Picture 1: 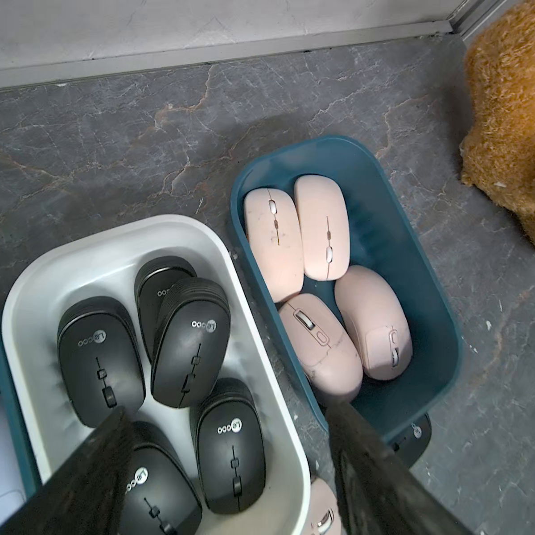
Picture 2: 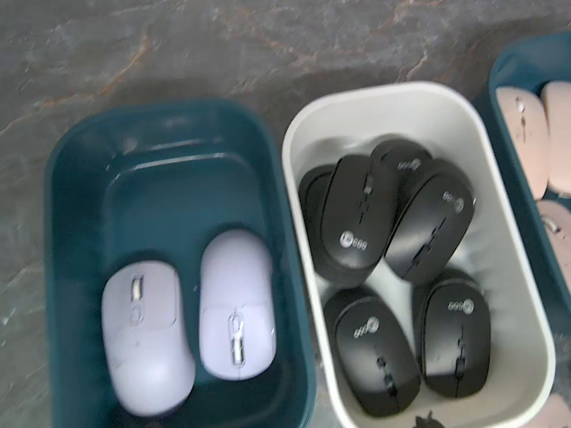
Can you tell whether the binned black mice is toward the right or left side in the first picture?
left
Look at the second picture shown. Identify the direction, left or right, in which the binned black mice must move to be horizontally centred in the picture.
left
